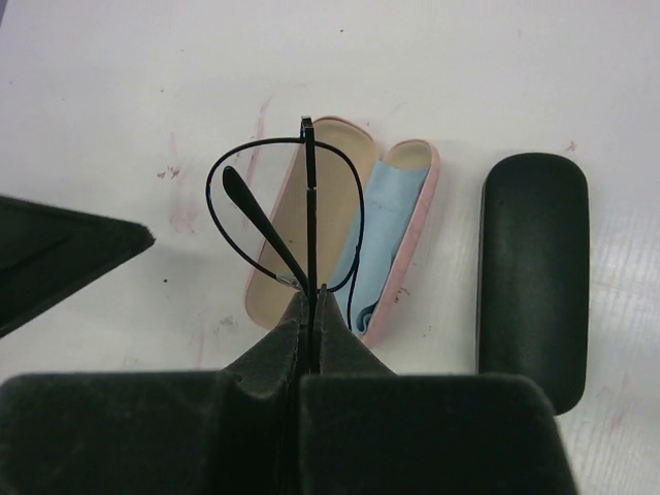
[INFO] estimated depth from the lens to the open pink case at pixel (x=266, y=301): 290 mm
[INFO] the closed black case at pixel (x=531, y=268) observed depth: 234 mm
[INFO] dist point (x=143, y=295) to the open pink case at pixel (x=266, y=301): 147 mm
